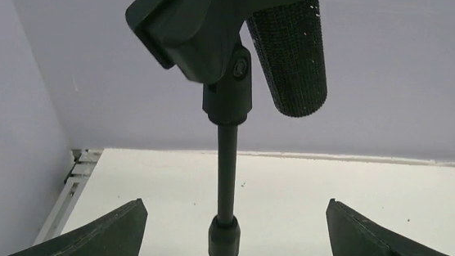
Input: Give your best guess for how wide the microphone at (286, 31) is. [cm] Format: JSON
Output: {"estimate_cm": 3.8}
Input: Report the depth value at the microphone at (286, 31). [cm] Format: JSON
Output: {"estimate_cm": 16.7}
